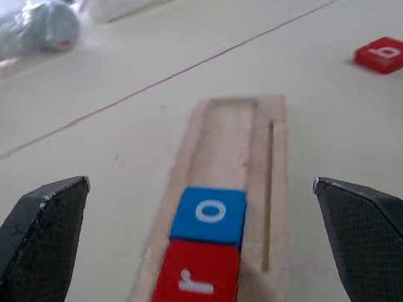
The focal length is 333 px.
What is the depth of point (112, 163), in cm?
20.8
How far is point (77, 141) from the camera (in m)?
0.24
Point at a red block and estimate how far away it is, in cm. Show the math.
Location: (194, 284)
Opposite edges: (159, 275), (237, 289)
Span in pixels = sqrt((237 - 159)^2 + (289 - 275)^2) = 79 px
True span ≈ 3.2 cm
Depth = focal length * true span / span in pixels = 333 * 3.2 / 79 = 13.5 cm
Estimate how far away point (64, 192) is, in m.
0.08
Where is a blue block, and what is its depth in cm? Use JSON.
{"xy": [210, 213], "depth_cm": 16.0}
